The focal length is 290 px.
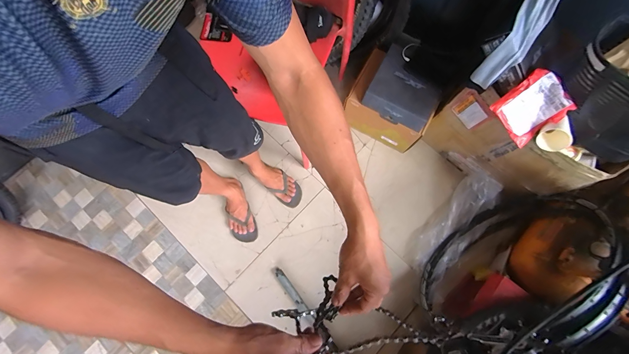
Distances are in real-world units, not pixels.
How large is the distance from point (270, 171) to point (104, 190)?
733 millimetres

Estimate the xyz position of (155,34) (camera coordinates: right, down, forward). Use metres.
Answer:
(-0.153, -0.136, 0.275)

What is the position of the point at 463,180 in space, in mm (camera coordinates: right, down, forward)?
(617, 15, 1192)

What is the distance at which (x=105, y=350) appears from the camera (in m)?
1.129

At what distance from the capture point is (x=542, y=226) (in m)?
1.007

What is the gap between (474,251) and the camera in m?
1.204

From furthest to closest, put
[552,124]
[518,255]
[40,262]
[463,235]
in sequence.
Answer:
[463,235] > [518,255] > [552,124] > [40,262]

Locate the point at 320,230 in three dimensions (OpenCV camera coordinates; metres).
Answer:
(0.024, 0.226, 1.210)

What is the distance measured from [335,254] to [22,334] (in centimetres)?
128.3

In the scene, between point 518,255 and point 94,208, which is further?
point 94,208

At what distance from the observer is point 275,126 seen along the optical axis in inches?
51.26

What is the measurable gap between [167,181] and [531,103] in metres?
0.947

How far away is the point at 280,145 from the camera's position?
51.14 inches

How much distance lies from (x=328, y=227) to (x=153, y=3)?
1.048 m

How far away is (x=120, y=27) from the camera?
24.9cm

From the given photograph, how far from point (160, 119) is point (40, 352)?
1.240 meters

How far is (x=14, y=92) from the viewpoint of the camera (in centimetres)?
22.6

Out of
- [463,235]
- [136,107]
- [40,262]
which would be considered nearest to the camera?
[40,262]

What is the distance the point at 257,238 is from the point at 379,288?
35.08 inches

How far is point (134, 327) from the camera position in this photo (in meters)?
0.315

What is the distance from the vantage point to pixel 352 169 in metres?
0.390

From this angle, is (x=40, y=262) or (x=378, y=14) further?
(x=378, y=14)
